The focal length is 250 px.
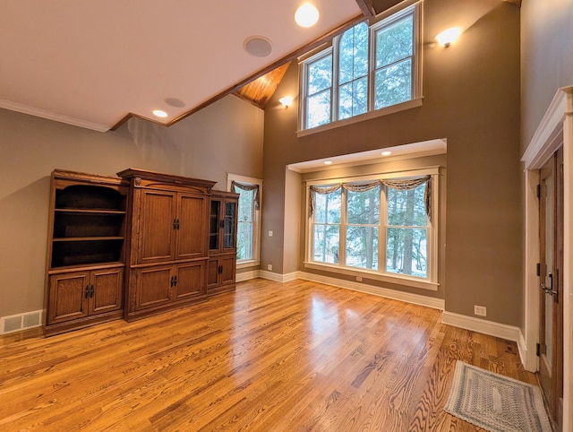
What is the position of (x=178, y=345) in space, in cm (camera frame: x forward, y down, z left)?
(269, 142, 118)

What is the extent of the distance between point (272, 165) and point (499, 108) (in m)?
4.00

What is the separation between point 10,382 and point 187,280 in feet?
6.70

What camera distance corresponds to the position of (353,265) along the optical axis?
16.7 ft

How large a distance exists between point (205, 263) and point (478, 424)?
146 inches

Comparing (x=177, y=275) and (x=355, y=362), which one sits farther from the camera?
(x=177, y=275)

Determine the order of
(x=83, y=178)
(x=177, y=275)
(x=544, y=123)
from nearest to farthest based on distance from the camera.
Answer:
(x=544, y=123) < (x=83, y=178) < (x=177, y=275)

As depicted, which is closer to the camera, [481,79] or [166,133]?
[481,79]

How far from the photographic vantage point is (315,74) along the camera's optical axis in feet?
17.4

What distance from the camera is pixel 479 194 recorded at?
3.26 metres

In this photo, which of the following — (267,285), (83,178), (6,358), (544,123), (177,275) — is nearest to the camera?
(544,123)

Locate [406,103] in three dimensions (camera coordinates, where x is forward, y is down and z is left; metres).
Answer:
(3.89, -1.78, -1.91)

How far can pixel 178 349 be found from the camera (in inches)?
102

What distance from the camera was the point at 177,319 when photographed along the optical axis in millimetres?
3391

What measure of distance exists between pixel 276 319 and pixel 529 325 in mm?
2744

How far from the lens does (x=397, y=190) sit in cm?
456

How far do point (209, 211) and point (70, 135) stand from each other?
6.85ft

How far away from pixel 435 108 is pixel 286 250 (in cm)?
373

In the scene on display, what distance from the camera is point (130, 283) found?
3.31 meters

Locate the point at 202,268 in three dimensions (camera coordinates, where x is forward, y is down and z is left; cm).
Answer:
(412, 88, 140)

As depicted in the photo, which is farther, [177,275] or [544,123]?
[177,275]

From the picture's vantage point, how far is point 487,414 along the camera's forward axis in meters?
1.81

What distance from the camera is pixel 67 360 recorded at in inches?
93.2
